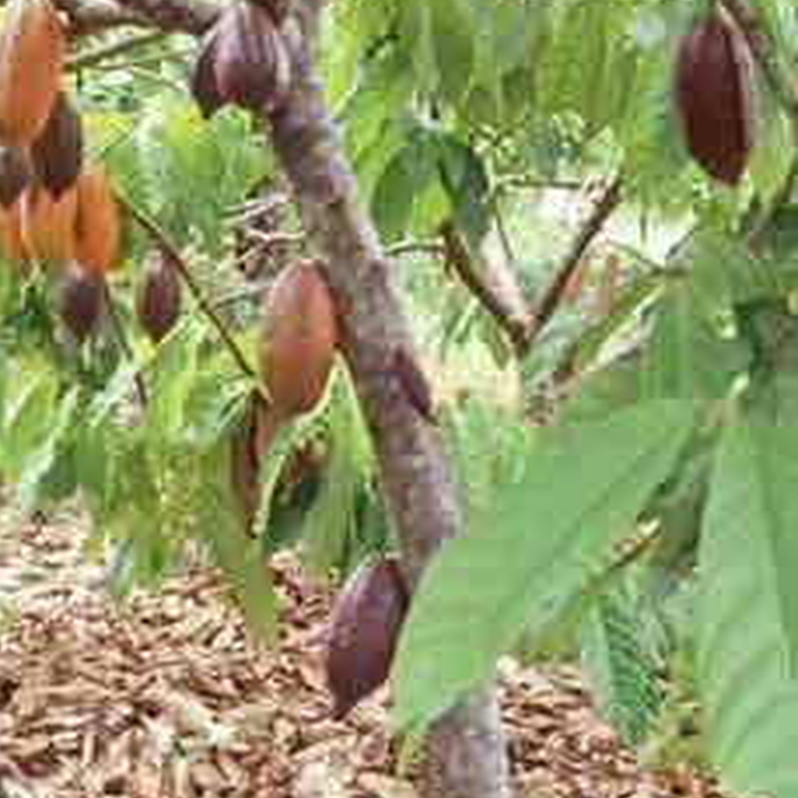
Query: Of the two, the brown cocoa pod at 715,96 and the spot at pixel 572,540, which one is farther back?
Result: brown cocoa pod at 715,96
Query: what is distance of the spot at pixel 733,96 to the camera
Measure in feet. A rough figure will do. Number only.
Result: 7
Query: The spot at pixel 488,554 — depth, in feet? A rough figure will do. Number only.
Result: 5
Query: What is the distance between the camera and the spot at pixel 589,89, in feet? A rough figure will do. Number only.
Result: 9
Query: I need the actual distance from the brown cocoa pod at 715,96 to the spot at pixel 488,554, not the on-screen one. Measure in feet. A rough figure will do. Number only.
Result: 3
